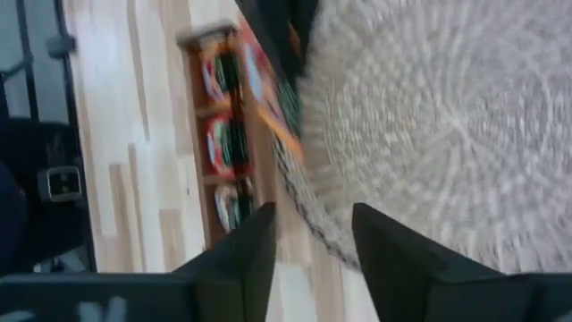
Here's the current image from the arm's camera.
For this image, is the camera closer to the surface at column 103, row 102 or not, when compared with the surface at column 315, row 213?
nope
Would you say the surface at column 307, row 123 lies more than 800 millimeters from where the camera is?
nope
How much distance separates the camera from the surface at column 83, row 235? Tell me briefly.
I'd say 475 millimeters.
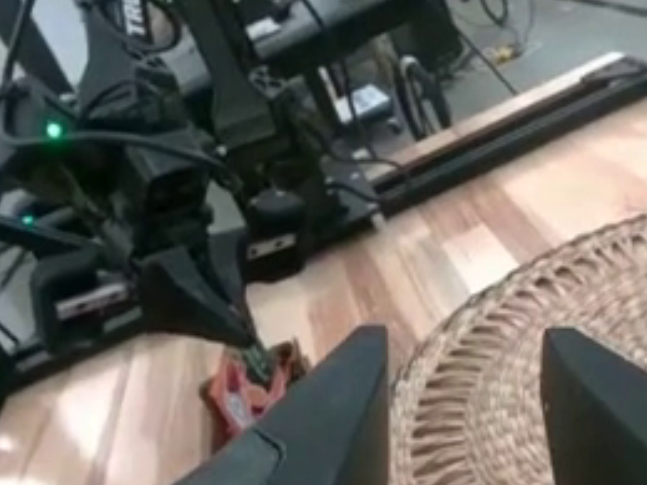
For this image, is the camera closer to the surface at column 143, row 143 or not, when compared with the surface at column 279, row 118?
yep
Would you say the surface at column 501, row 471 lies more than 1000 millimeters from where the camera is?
nope
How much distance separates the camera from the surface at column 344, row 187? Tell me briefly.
I'd say 830 millimeters.
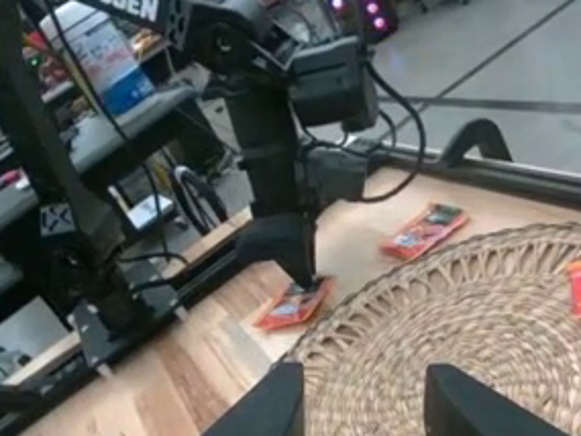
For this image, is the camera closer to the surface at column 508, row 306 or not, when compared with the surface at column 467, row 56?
yep
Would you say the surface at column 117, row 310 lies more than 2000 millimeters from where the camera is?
nope
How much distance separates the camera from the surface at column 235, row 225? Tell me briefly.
I'd say 896 millimeters.
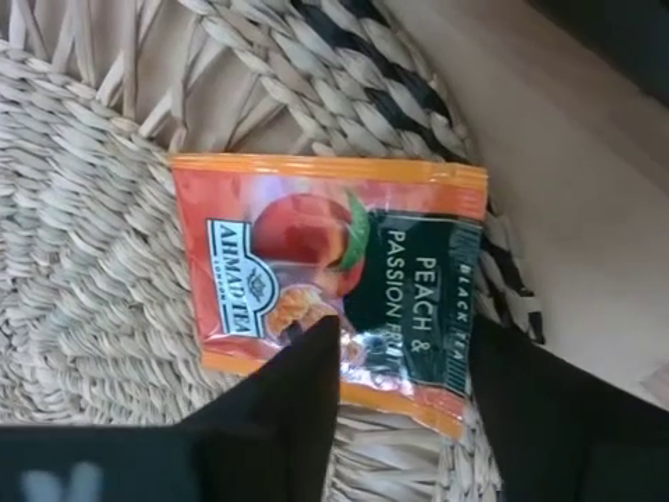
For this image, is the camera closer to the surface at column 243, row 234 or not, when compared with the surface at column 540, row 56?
nope
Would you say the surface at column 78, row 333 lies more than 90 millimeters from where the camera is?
yep
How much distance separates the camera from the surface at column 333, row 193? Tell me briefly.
I'd say 93 millimeters.
